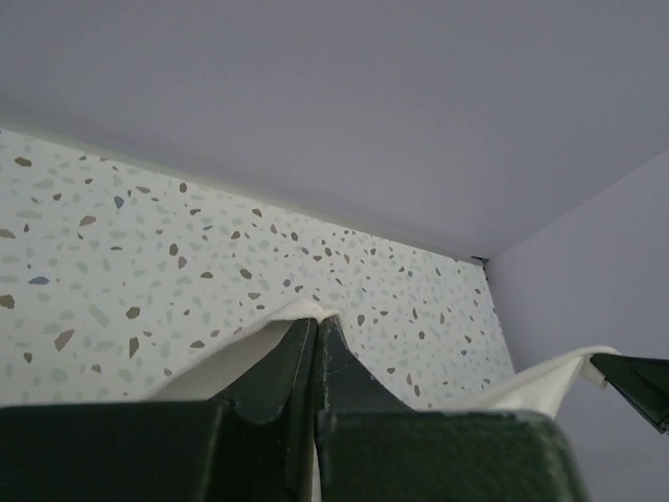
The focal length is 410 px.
> Is the surface at (425, 335) further back in the scene than the surface at (490, 132)? Return a boolean.
true
> Can you measure the surface at (490, 132) to the surface at (597, 228) (mm)? Roughly is fine.
Looks like 369 mm.
> From where the camera is, is the surface at (192, 131) the more distant one compared to the surface at (597, 228)? Return a boolean.
false
